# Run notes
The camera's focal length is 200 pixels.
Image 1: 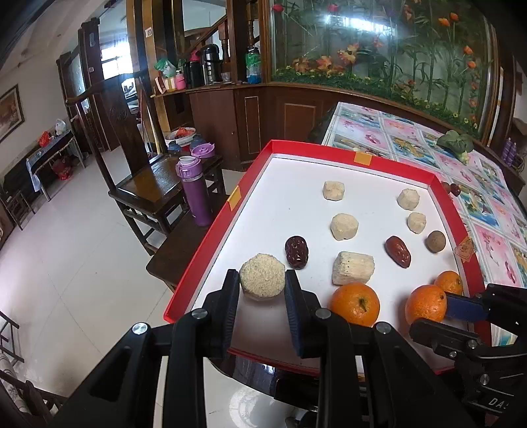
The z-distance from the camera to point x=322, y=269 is 6.1 in.
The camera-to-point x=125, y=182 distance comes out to 30.8 in.
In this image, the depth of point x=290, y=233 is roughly 7.2 in.
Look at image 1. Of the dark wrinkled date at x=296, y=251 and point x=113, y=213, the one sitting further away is point x=113, y=213.
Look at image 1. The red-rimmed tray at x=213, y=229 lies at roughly 6.4 in from the camera.
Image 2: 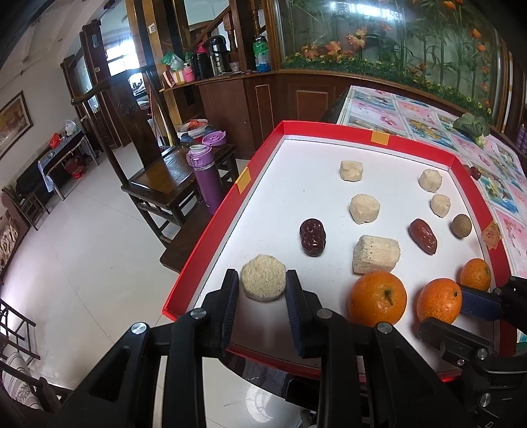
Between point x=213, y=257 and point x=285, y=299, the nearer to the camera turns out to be point x=285, y=299.
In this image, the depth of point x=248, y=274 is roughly 4.5 in.
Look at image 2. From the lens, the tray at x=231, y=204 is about 6.3 in away.
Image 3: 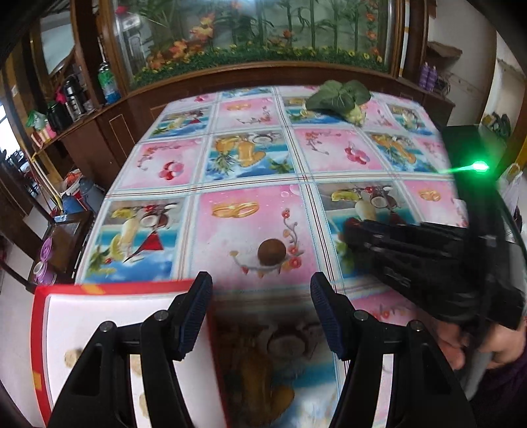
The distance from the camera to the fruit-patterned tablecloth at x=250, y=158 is 11.2 in.
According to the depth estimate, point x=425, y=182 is 9.7 in from the camera.
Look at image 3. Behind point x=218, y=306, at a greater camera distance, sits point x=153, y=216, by 2.5 in.
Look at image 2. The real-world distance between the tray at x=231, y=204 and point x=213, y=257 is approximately 1.7 in.
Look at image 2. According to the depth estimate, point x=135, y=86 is 109.4 in from the camera.
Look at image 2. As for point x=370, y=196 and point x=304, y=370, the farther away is point x=370, y=196.
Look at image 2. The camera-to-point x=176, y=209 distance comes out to 26.1 in.
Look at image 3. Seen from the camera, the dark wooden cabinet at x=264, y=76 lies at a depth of 36.7 in.
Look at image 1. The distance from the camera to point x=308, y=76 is 43.6 in.
